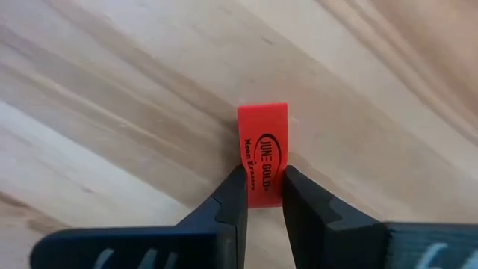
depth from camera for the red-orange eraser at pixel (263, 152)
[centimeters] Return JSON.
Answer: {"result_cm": 9.9}
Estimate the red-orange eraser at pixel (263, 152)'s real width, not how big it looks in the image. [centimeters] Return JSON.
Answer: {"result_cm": 1.9}
